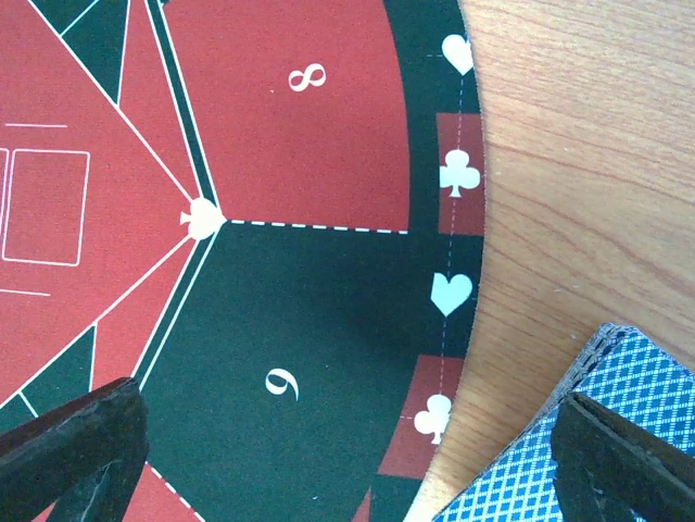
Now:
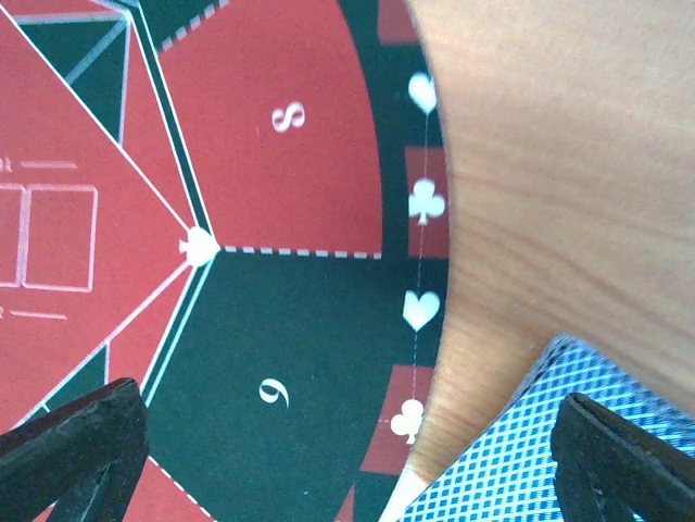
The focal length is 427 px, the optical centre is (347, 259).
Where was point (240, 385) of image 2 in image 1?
[244, 374]
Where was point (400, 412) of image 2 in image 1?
[425, 408]
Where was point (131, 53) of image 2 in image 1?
[134, 6]
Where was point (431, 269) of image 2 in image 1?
[464, 248]
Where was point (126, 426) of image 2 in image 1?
on the gripper
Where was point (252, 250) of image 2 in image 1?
[262, 223]
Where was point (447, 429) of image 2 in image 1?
[478, 428]
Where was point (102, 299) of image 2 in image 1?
[91, 275]
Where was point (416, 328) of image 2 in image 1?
[445, 314]
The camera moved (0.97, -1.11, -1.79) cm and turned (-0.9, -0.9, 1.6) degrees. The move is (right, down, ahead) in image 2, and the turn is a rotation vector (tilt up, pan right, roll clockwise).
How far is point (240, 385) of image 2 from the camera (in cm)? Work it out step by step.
Match in image 1: (244, 374)
Lens distortion: small
Corrected for the turn = (244, 374) rotated by (0.9, 0.9, -1.6) degrees = (255, 369)
Parallax in y = 369 - 385 = -16 px
Pixels from centre = 369 - 259 = 110 px
Depth = (focal length * move down - pixels from centre * move ahead) / parallax = (427 * (-1.11) - 110 * (-1.79)) / (-16) = (-473.97 - (-196.9)) / (-16) = -277.07 / (-16) = 17.3 cm
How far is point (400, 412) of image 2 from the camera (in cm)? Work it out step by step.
Match in image 1: (425, 408)
Lens distortion: small
Corrected for the turn = (425, 408) rotated by (0.9, 0.9, -1.6) degrees = (436, 399)
Parallax in x = 436 - 400 = 36 px
Pixels from centre = 436 - 347 = 89 px
Depth = (focal length * move right - pixels from centre * move ahead) / parallax = (427 * 0.97 - 89 * (-1.79)) / 36 = (414.19 - (-159.31)) / 36 = 573.5 / 36 = 15.9 cm
